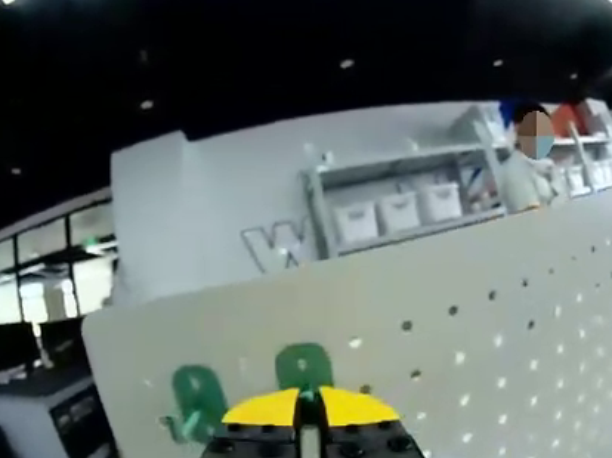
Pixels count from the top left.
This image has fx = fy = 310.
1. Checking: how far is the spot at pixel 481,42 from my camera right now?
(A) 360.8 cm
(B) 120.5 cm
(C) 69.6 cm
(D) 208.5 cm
D
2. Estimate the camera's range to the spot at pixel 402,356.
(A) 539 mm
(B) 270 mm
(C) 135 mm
C
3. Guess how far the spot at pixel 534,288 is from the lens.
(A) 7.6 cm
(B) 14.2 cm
B
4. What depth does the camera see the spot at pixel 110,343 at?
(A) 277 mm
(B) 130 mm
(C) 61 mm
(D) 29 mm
B
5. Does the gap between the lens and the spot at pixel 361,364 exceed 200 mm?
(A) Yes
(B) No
B
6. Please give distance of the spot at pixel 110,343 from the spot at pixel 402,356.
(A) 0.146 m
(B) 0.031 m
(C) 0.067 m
A
